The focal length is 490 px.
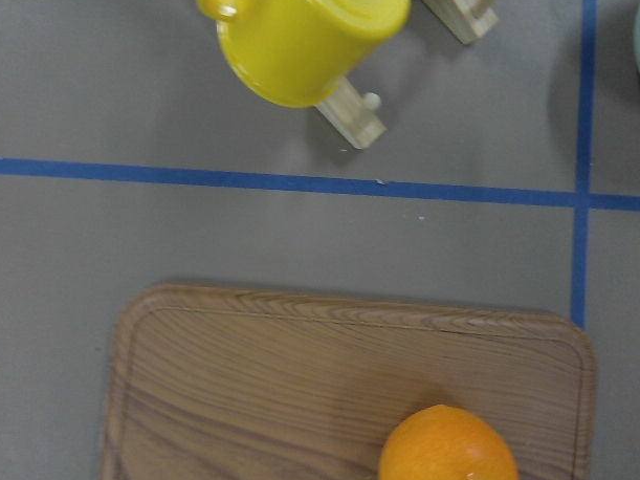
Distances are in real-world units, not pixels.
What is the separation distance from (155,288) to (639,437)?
33.2cm

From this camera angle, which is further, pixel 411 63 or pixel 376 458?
pixel 411 63

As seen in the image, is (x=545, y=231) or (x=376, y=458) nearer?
(x=376, y=458)

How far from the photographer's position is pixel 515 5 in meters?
0.326

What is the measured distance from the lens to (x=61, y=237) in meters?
0.306

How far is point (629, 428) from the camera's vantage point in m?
0.322

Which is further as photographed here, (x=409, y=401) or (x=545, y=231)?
(x=545, y=231)

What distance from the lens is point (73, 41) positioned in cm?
30.9

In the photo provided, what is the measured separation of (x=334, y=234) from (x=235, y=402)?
12.1 centimetres

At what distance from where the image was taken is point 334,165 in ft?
1.037

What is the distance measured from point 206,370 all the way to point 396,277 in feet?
0.434

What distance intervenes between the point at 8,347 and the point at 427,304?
0.265 m

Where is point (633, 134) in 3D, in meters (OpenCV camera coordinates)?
(0.212, -0.071, 0.328)

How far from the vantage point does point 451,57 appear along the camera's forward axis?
1.057 feet

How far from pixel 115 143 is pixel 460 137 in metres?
0.223

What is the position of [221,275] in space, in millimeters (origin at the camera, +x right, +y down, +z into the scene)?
(-63, 22, 310)

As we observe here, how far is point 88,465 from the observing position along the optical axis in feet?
0.991

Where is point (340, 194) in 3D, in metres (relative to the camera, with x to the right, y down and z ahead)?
(0.014, -0.030, 0.316)

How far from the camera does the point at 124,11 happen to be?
0.312 metres

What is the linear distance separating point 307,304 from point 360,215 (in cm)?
6.7

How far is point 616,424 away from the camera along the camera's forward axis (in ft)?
1.053
